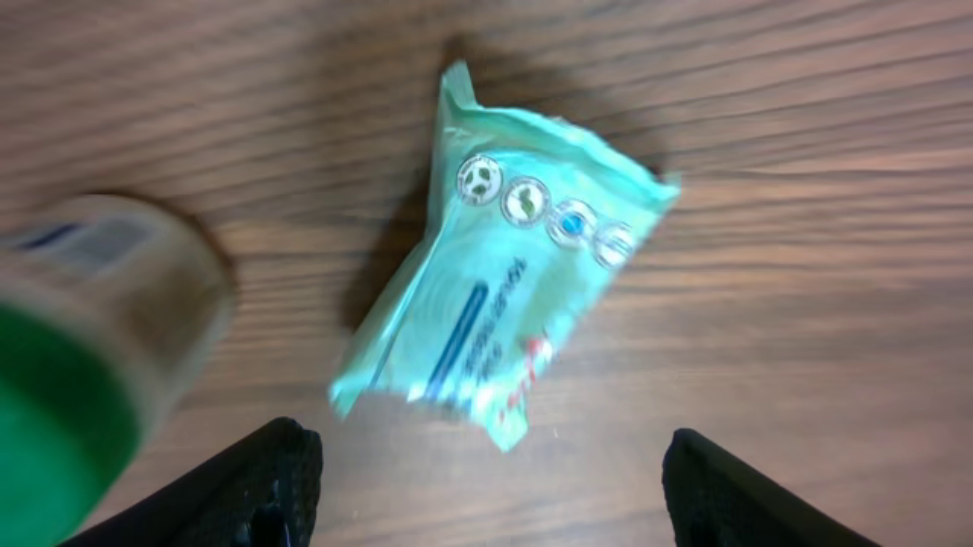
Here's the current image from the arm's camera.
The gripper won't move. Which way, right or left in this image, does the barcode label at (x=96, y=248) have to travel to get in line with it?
right

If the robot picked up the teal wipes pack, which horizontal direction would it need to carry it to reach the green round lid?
left

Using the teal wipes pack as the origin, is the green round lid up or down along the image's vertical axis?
down

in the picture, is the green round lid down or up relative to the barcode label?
down

